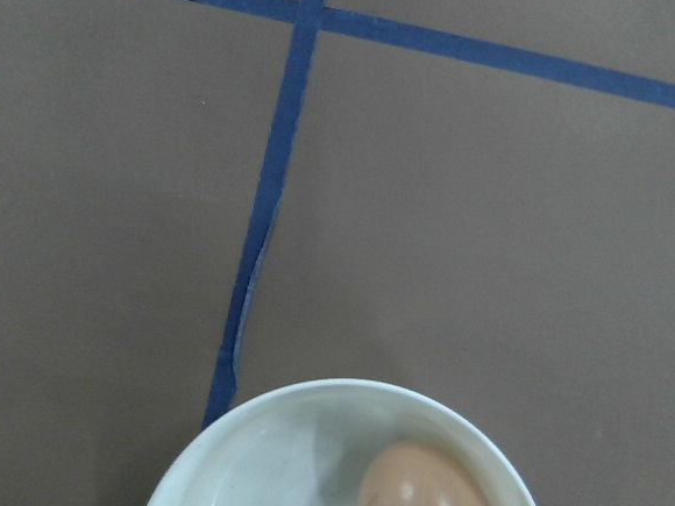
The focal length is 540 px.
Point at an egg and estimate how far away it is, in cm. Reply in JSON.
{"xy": [425, 499], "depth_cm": 16.6}
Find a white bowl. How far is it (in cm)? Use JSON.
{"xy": [332, 386], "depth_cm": 15.8}
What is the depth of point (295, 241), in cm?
20.7
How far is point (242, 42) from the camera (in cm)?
21.3
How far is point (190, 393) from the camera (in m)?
0.20
